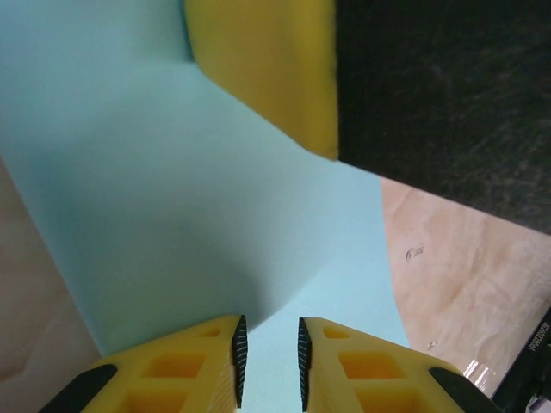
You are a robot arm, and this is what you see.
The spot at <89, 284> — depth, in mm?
67 mm.

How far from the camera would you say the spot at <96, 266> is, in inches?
2.6 in.

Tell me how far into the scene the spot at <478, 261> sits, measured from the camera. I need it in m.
0.197 m.

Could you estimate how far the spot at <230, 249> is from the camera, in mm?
86 mm.

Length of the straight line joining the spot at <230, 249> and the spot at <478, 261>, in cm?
17.3 cm.

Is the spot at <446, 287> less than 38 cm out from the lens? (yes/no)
Yes.

